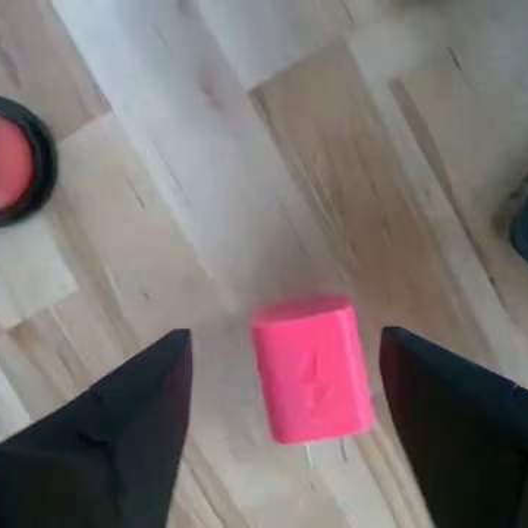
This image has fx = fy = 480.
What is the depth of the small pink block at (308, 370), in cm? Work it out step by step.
True size ≈ 3.3 cm
Edges: (259, 379), (364, 360)
Size in the image = √((364 - 259)² + (379 - 360)²) = 107 px
Distance = focal length · true size / size in the image = 480 · 3.3 / 107 = 14.8 cm
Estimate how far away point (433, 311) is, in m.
0.173
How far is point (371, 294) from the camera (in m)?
0.173
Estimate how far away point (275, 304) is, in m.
0.174
